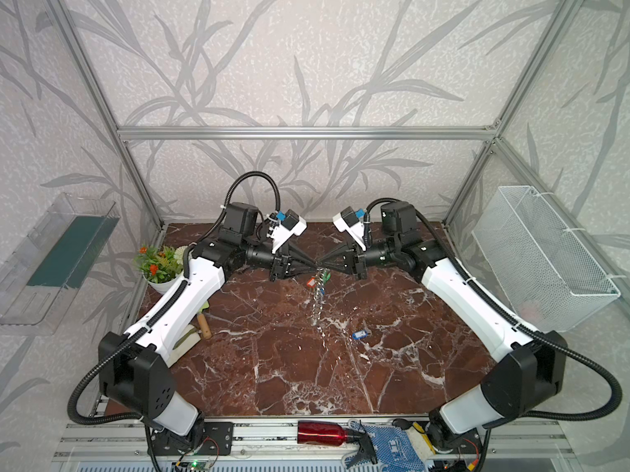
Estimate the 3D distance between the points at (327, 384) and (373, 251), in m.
0.423
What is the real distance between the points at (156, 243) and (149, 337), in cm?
86.3
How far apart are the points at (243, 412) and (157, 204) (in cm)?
83.9
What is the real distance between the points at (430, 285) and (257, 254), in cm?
34.2
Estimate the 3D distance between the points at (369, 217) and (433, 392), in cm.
54.3
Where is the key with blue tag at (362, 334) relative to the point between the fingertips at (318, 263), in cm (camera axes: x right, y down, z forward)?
15.6, 22.8, 23.4
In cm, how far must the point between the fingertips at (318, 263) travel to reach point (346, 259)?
6.3
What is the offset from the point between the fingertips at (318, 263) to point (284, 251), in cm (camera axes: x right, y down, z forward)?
-7.6, -2.7, -4.6
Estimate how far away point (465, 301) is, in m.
0.499
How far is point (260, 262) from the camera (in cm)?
65.2
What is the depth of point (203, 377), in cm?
84.9
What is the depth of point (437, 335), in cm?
93.0
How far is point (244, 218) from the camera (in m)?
0.611
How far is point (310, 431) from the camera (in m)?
0.721
